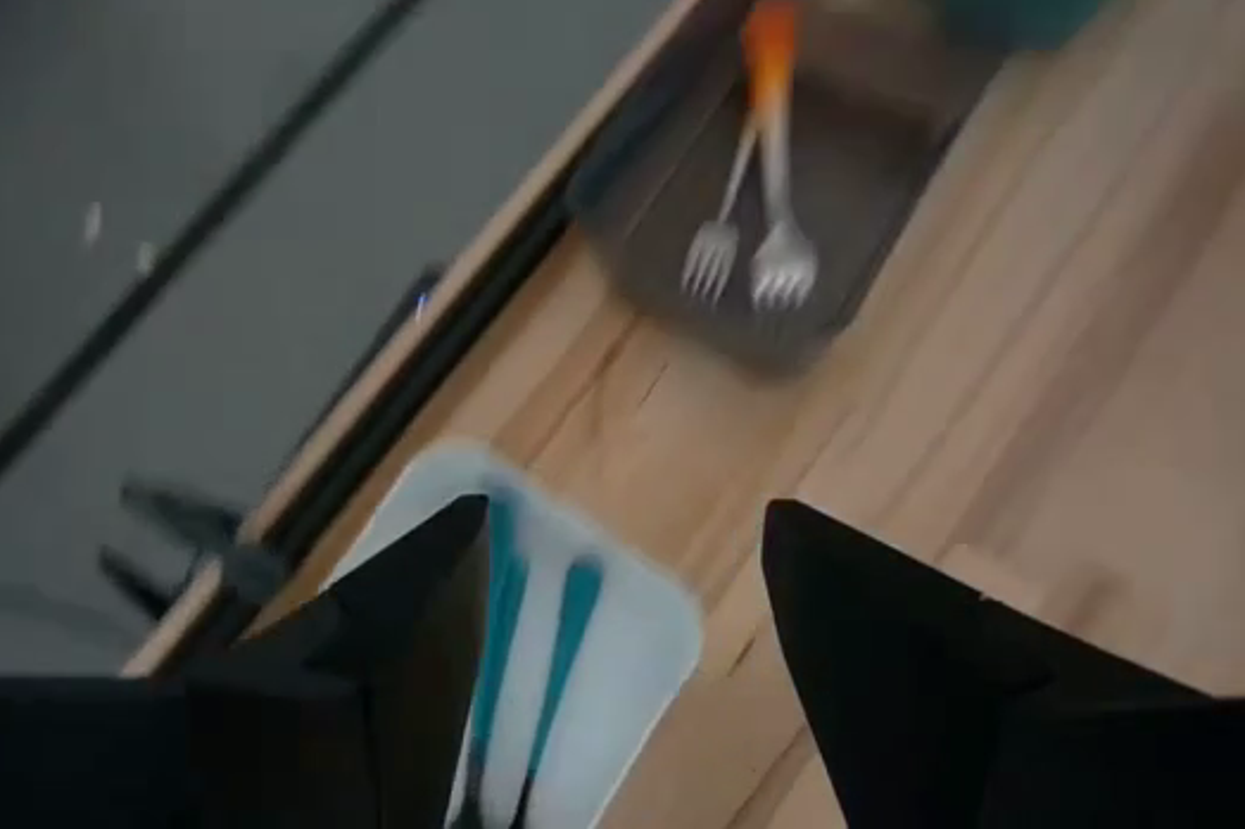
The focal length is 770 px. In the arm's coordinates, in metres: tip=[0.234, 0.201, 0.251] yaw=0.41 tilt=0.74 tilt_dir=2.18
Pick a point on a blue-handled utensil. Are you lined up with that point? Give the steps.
Blue-handled utensil: at (583, 576)
Going straight down, the gripper lands at: (700, 656)
Error right in the image ≈ -0.053 m
Error up in the image ≈ 0.038 m
Image right, in the arm's axes = (cos(yaw), sin(yaw)) = (cos(0.41), sin(0.41)) = (0.917, 0.399)
Image up, in the arm's axes = (-sin(yaw), cos(yaw)) = (-0.399, 0.917)
Move = error right × image right + error up × image up = -0.053 × (0.917, 0.399) + 0.038 × (-0.399, 0.917) = (-0.064, 0.014) m
Target = tip + move = (0.234, 0.201) + (-0.064, 0.014) = (0.170, 0.215) m
Length of the move = √((-0.064)² + 0.014²) = 0.066 m
Lined up (within 0.02 m)? 0.066 ≥ 0.02, so no
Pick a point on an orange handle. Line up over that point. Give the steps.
Orange handle: at (768, 34)
Going straight down, the gripper lands at: (700, 656)
Error right in the image ≈ 0.056 m
Error up in the image ≈ 0.305 m
Image right, in the arm's axes = (cos(yaw), sin(yaw)) = (cos(0.41), sin(0.41)) = (0.917, 0.399)
Image up, in the arm's axes = (-sin(yaw), cos(yaw)) = (-0.399, 0.917)
Move = error right × image right + error up × image up = 0.056 × (0.917, 0.399) + 0.305 × (-0.399, 0.917) = (-0.070, 0.302) m
Target = tip + move = (0.234, 0.201) + (-0.070, 0.302) = (0.164, 0.503) m
Length of the move = √((-0.070)² + 0.302²) = 0.310 m
Lined up before moving (within 0.02 m)? 0.310 ≥ 0.02, so no
